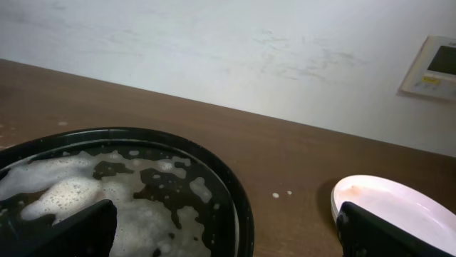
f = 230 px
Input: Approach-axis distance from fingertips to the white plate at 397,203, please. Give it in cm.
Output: Around 22.4cm.
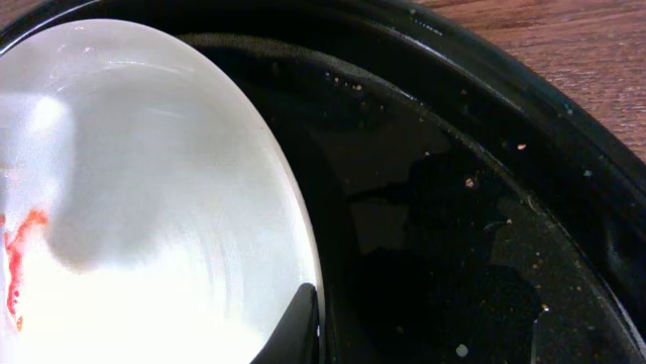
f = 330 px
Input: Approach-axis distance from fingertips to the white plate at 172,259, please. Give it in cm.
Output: Around 2.8cm.
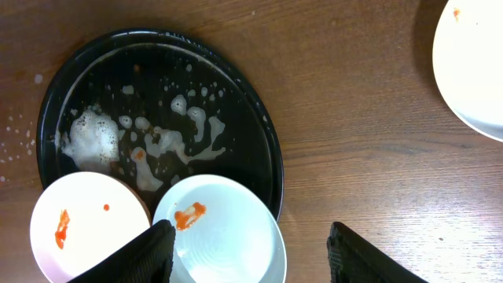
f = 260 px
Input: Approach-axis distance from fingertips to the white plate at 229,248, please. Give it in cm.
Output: Around 17.2cm.
